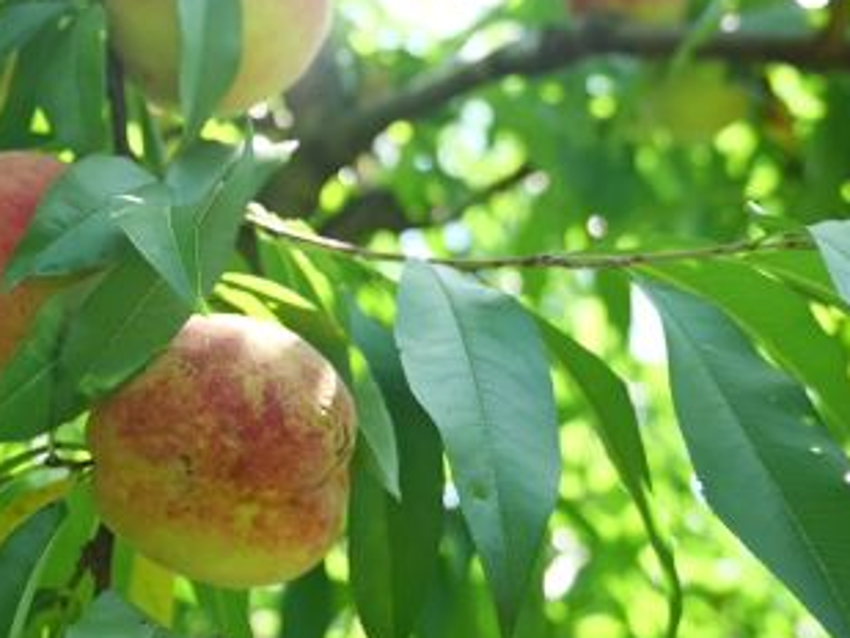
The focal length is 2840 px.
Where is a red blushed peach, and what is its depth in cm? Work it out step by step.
Pixel: (226, 455)
Edges: (171, 570), (284, 328)
Size in the image = sqrt((284 - 171)^2 + (570 - 328)^2) = 267 px
Actual size ≈ 7.0 cm
Distance from the camera = focal length * actual size / size in the image = 2840 * 7.0 / 267 = 74.5 cm
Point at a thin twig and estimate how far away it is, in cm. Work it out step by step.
Pixel: (535, 257)
Edges: (248, 218), (810, 246)
Size in the image = sqrt((810 - 248)^2 + (246 - 218)^2) = 563 px
Actual size ≈ 16.0 cm
Distance from the camera = focal length * actual size / size in the image = 2840 * 16.0 / 563 = 80.7 cm
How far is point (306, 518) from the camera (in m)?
0.744
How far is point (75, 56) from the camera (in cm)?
87.8
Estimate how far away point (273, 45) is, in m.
0.894
